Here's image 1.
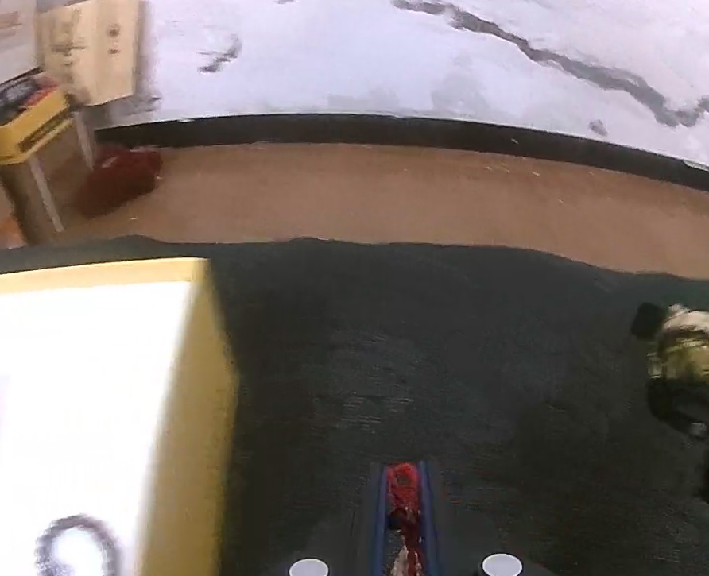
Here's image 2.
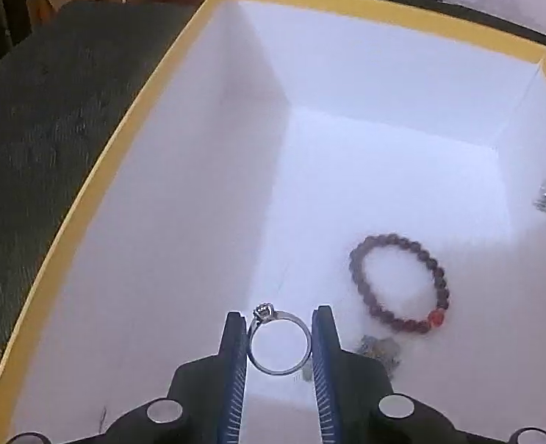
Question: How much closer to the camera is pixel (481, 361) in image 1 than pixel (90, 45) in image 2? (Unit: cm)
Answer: 5.9 cm

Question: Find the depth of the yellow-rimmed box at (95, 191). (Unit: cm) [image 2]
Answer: about 16.3 cm

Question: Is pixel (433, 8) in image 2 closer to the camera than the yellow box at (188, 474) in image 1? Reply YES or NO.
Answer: NO

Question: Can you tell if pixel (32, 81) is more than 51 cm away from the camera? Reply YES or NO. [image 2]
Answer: NO

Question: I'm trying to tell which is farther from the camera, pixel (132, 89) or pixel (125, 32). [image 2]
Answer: pixel (125, 32)

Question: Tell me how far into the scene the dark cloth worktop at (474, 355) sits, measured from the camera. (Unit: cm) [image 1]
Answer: about 35.1 cm

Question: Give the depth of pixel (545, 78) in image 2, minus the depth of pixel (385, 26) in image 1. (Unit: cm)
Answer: -103.1 cm

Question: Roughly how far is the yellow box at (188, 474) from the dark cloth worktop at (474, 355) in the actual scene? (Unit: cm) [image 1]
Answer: about 22.2 cm

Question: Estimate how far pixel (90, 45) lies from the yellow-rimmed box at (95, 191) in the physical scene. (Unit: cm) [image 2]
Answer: about 31.8 cm

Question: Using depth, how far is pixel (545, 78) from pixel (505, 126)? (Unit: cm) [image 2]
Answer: about 6.4 cm

